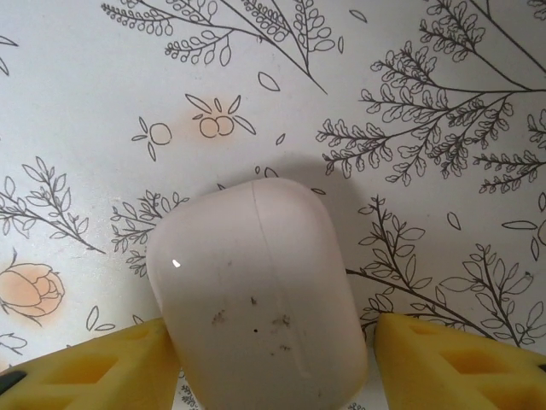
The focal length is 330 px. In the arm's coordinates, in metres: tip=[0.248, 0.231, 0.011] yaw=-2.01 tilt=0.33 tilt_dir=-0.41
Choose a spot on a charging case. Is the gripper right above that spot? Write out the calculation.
Charging case: pixel (256, 282)
Going straight down, the gripper lands at: (279, 331)
Offset right in the picture ≈ -0.005 m
Offset up in the picture ≈ 0.020 m
Picture right, in the arm's axes = (cos(yaw), sin(yaw)) = (cos(-2.01), sin(-2.01)) = (-0.425, -0.905)
Picture up, in the arm's axes = (-sin(yaw), cos(yaw)) = (0.905, -0.425)
Move = offset right × picture right + offset up × picture up = -0.005 × (-0.425, -0.905) + 0.020 × (0.905, -0.425) = (0.020, -0.004) m
Target = tip + move = (0.248, 0.231) + (0.020, -0.004) = (0.268, 0.227) m
Length of the move = √(0.020² + (-0.004)²) = 0.02040 m
Lined up (within 0.02 m)? 0.02040 ≥ 0.02, so no
